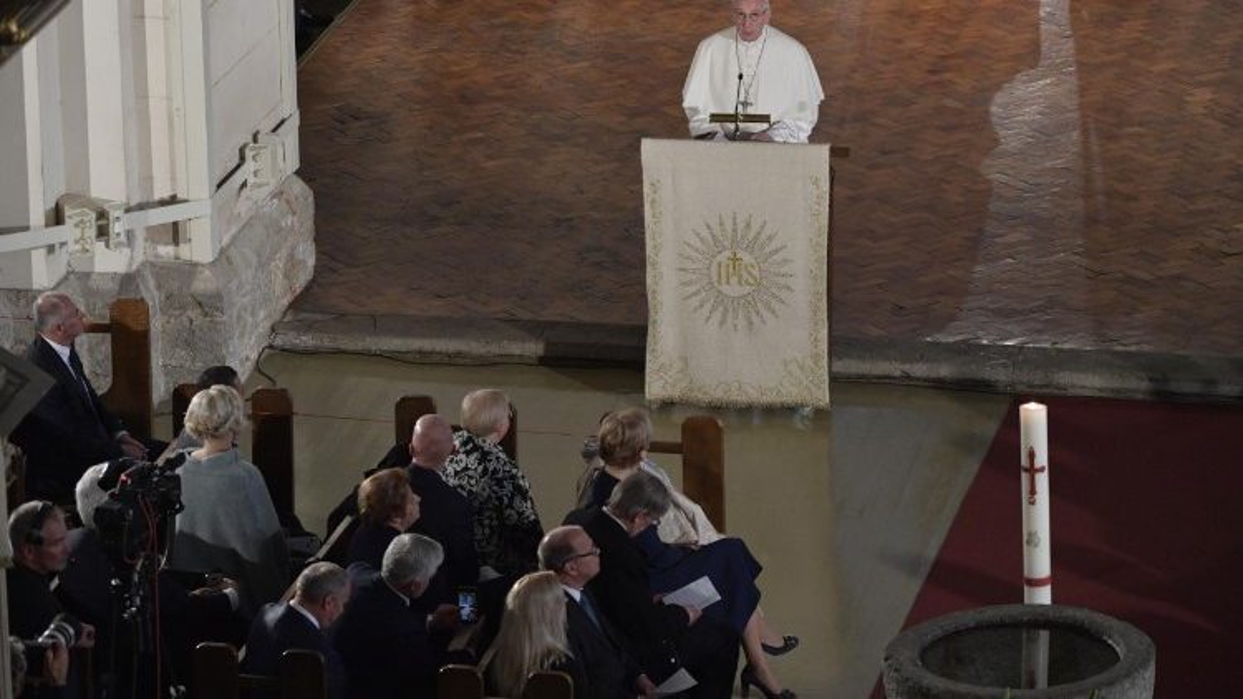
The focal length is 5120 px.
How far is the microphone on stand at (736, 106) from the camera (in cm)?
2315.6
